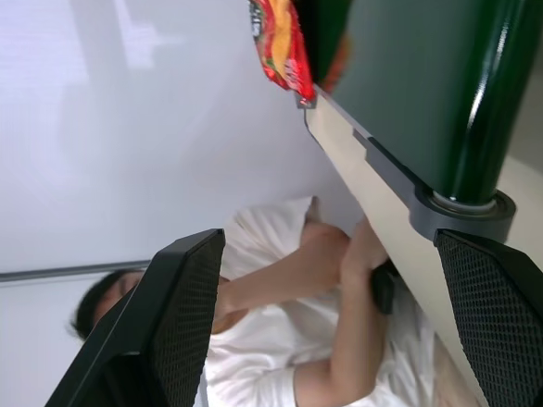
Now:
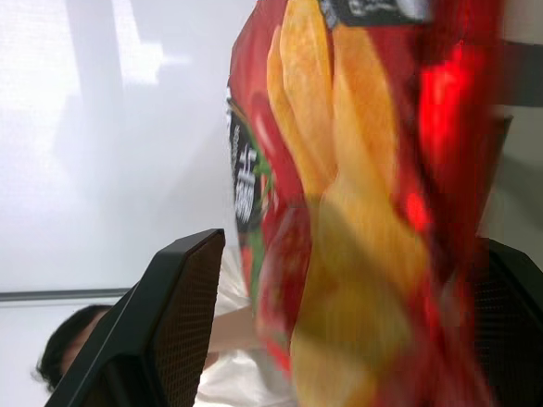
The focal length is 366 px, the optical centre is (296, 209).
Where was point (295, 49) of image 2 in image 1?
out of view
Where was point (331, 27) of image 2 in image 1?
out of view
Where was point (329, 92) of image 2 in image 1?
out of view
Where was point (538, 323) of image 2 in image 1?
on the gripper
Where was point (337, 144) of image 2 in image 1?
out of view
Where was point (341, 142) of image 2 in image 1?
out of view
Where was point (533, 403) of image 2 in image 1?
on the gripper
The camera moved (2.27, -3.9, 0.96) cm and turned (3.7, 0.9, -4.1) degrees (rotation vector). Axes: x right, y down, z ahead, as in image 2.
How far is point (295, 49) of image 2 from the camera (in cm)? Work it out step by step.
Match in image 1: out of view, so can't triangulate
Estimated depth ≈ 8.8 cm
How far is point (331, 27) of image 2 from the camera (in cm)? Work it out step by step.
Match in image 1: out of view, so can't triangulate
Estimated depth ≈ 7.4 cm
